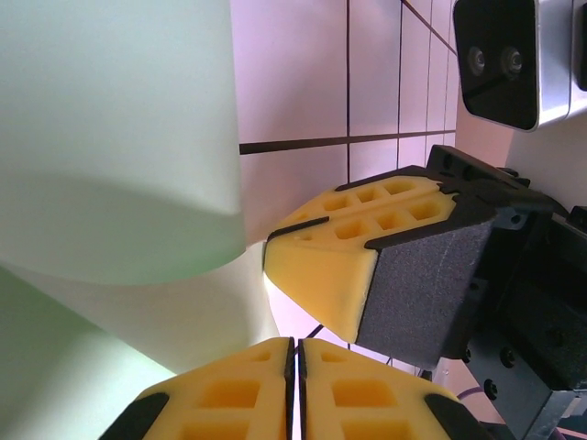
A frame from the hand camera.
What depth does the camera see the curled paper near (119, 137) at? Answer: Approx. 9.2 cm
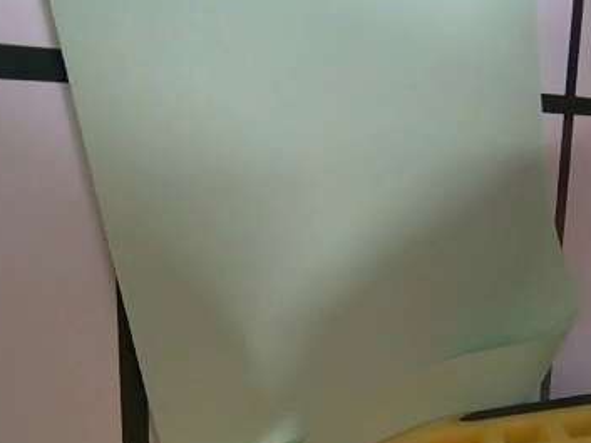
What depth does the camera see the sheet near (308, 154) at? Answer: Approx. 10.5 cm
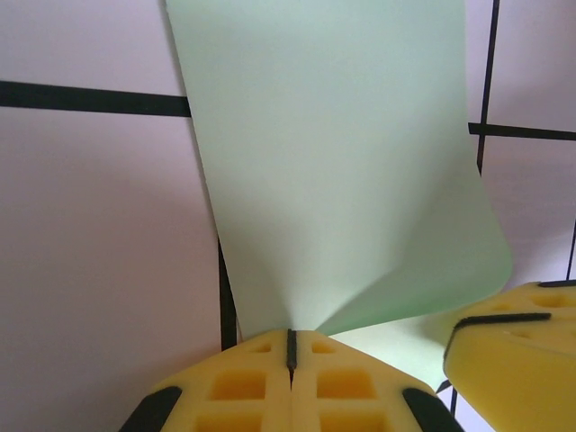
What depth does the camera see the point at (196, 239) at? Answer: Approx. 7.7 cm
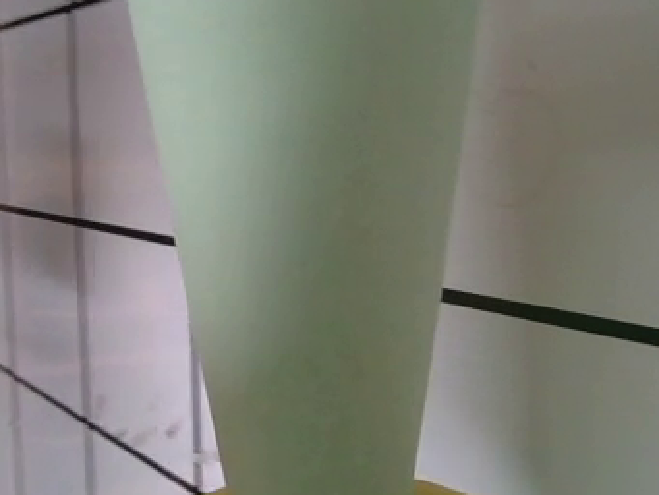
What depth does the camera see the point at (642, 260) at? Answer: Approx. 16.2 cm
